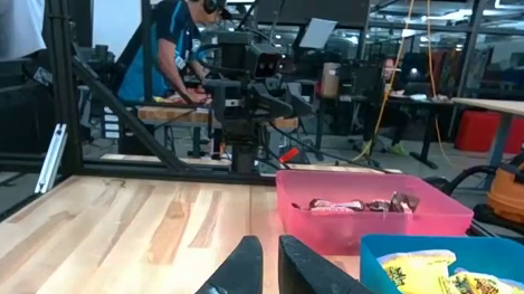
<question>What's the camera's distance to the teal bin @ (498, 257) (inches)?</question>
<answer>Around 16 inches</answer>
<question>How far up or down in the gripper frame must the TCP shift to be aligned with the teal bin (inches)?</question>
<answer>Down by 6 inches</answer>
<question>Please say if the teal bin is on the left or right of the tool.</question>
<answer>Right</answer>
